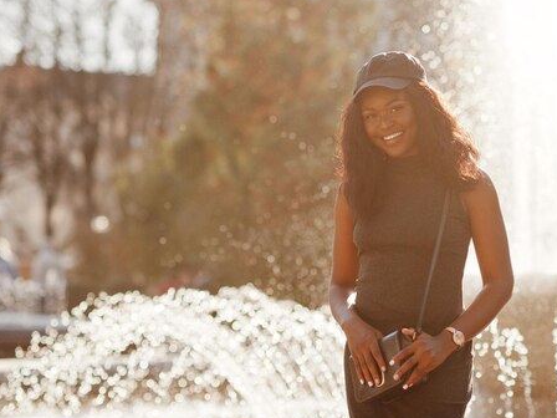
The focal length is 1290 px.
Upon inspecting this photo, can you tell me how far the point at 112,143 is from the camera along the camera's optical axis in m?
36.0

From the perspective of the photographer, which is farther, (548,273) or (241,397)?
(241,397)

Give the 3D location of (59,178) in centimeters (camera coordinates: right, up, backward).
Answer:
(-613, 85, -3618)

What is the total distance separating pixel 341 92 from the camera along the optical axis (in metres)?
21.8

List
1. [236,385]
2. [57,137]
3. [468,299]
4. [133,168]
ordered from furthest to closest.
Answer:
1. [57,137]
2. [133,168]
3. [236,385]
4. [468,299]

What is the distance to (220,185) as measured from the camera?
2308 cm

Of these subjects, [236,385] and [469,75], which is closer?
[236,385]

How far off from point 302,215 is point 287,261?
2.07m

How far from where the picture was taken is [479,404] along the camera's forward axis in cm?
663

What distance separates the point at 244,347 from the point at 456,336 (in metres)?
5.84

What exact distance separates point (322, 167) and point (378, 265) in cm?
1619

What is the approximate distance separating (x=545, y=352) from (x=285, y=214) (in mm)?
13400

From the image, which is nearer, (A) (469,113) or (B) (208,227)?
(A) (469,113)

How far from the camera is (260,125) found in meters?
23.1

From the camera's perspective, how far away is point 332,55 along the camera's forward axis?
2294 cm

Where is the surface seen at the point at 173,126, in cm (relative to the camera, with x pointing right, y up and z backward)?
(-277, 218, -3409)

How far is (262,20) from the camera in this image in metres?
24.6

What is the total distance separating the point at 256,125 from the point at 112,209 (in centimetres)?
1334

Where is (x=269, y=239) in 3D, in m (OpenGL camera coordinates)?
(-0.14, -0.45, -19.26)

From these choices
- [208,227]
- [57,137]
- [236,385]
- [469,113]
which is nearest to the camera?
[236,385]

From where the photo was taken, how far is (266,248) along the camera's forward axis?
61.9ft

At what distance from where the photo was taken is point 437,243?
3.19m

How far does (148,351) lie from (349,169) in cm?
650
